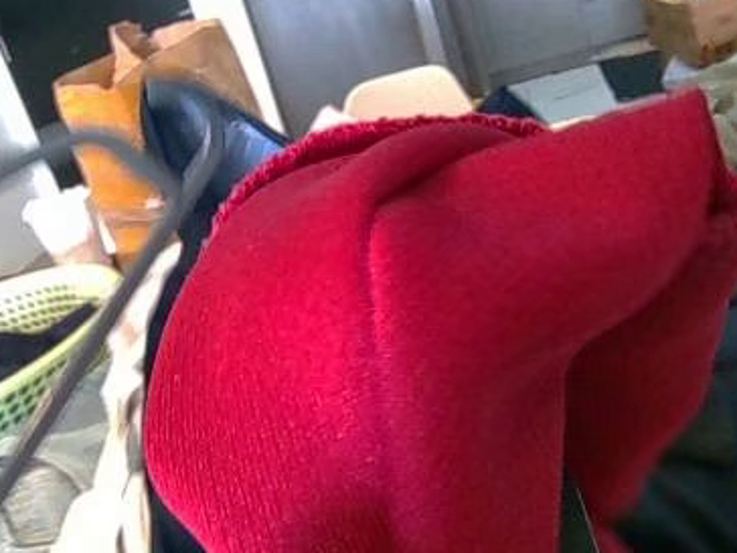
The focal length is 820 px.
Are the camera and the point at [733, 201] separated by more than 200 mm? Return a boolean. False
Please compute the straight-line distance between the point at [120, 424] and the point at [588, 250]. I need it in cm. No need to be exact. It's about 45 cm.
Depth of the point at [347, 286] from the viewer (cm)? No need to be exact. The camera is 6 cm from the point at [347, 286].
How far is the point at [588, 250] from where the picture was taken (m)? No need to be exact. Maybe 0.07 m.
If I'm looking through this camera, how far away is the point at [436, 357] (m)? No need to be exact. Its depth is about 0.06 m.
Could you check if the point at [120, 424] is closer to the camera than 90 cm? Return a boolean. True
